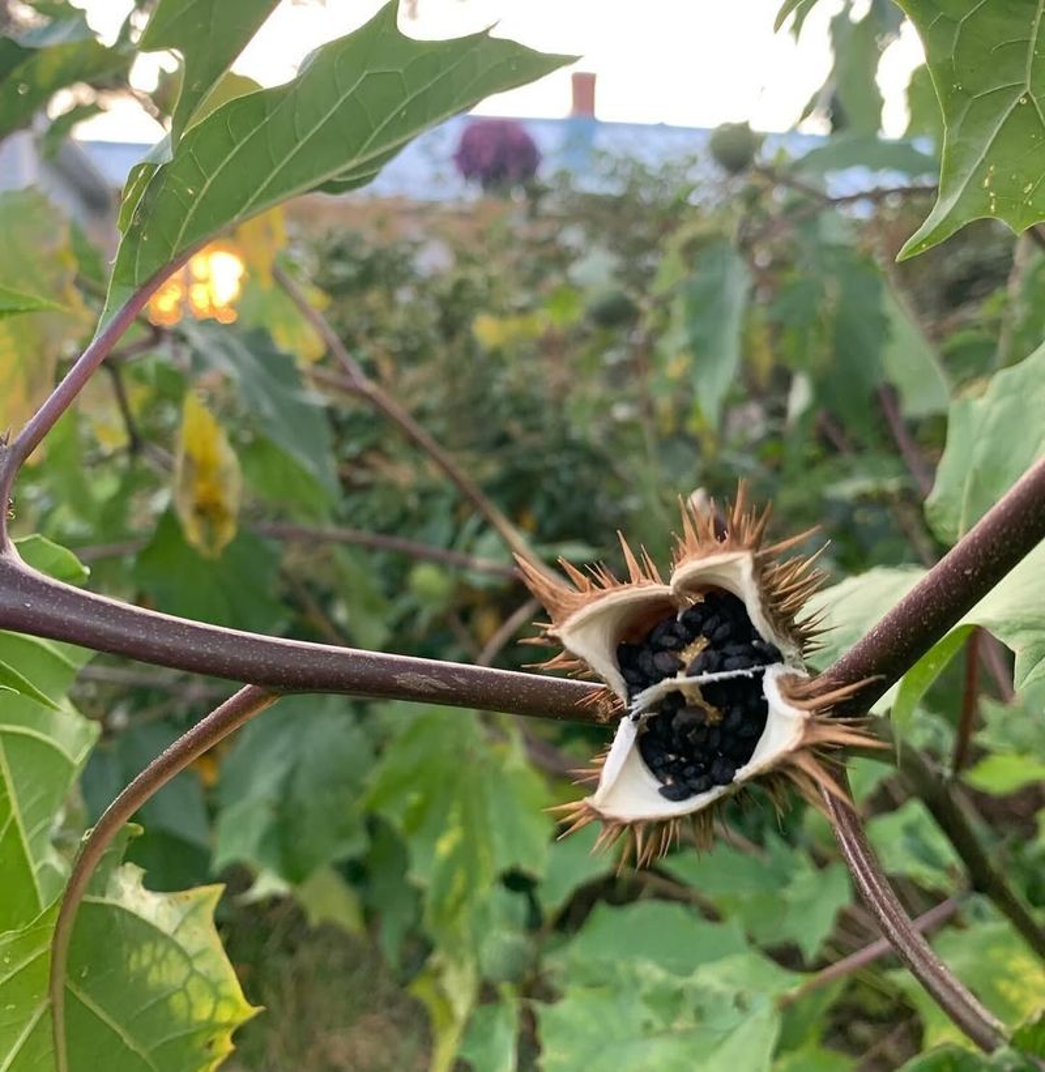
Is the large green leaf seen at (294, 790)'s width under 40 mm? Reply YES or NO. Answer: NO
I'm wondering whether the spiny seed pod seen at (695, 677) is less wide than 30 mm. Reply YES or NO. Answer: NO
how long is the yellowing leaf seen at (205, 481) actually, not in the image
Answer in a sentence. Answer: Along its longest axis, the yellowing leaf seen at (205, 481) measures 52 mm.
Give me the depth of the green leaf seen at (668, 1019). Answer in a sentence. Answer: Seen from the camera, the green leaf seen at (668, 1019) lies at a depth of 416 mm.
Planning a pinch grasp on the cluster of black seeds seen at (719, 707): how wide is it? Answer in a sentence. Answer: The real width of the cluster of black seeds seen at (719, 707) is roughly 24 mm.
